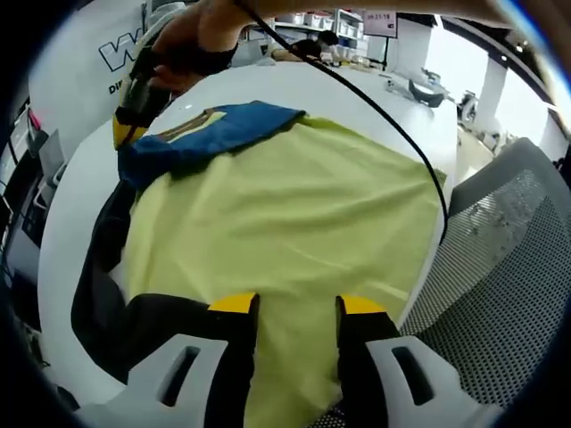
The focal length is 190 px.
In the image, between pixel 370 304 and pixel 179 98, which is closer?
pixel 370 304

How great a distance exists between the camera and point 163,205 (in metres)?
0.16

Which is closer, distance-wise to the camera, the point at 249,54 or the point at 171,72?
the point at 171,72

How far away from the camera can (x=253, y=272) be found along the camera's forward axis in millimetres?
132

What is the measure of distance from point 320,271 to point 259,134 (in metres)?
0.21

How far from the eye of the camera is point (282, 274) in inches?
5.18

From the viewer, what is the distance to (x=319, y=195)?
7.11 inches

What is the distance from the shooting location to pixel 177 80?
0.420ft

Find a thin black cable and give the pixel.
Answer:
[393, 125]

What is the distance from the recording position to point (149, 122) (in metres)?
0.16

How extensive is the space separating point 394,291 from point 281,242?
0.325 feet

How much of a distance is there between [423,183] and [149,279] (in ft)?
1.04

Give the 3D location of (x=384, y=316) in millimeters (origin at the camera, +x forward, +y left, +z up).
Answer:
(79, -49, -53)

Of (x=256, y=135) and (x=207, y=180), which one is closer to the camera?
(x=207, y=180)

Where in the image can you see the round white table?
(72, 214)

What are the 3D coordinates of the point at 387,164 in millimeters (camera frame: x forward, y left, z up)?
(220, -129, 65)

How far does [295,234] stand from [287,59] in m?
1.50

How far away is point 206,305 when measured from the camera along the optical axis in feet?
0.36

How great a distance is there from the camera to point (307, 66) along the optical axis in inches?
33.33
